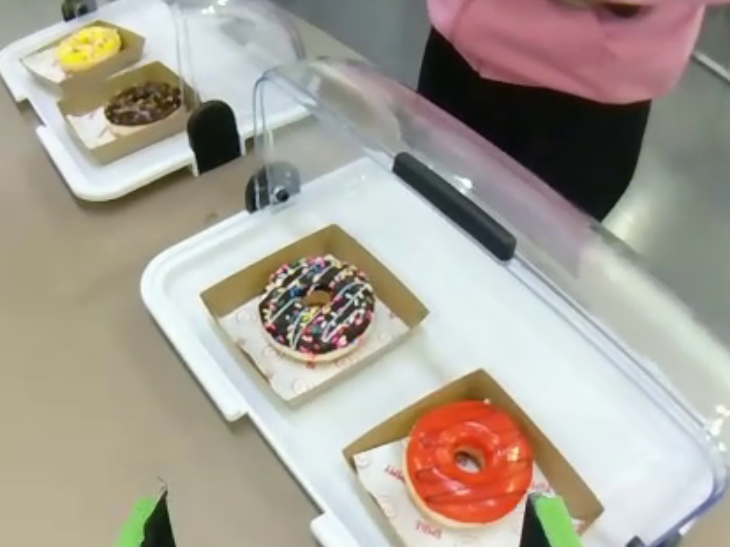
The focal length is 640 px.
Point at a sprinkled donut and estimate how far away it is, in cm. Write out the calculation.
Location: (320, 299)
Edges: (268, 284), (364, 332)
Span in pixels = √((364 - 268)² + (332 - 284)²) = 107 px
Physical span ≈ 8.8 cm
Distance = focal length × physical span / span in pixels = 640 × 8.8 / 107 = 52.6 cm
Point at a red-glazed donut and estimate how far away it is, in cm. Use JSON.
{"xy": [468, 461], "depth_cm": 44.9}
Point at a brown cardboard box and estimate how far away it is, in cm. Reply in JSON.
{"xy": [83, 99], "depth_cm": 70.7}
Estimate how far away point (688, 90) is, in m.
2.524
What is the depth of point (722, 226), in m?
2.000
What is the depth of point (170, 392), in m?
0.503
